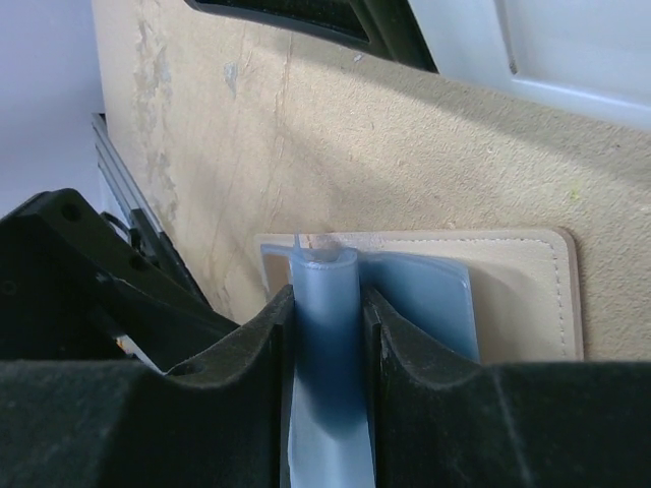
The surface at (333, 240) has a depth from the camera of 0.164 metres.
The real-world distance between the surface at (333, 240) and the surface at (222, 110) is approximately 0.111 metres.
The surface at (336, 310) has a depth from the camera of 0.119 metres.
